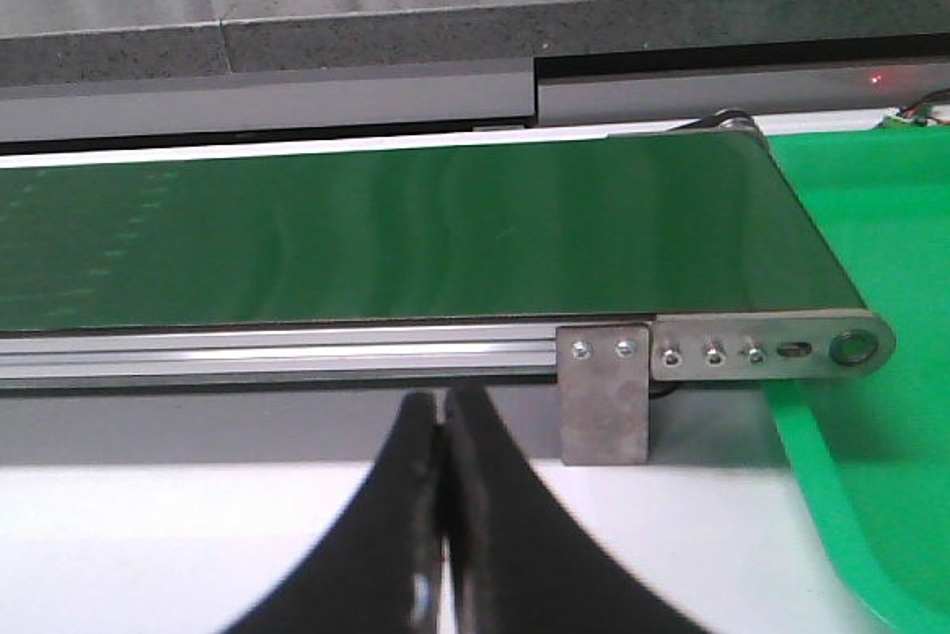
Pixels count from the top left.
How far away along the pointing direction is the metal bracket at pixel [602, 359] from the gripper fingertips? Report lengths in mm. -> 155 millimeters from the fingertips.
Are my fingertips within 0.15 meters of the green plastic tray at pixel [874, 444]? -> no
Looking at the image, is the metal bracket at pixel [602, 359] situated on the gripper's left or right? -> Right.
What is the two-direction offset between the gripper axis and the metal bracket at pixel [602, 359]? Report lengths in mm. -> Go 57 millimeters right and 73 millimeters down.
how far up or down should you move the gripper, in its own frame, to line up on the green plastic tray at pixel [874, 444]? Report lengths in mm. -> The gripper should go 111 millimeters down.
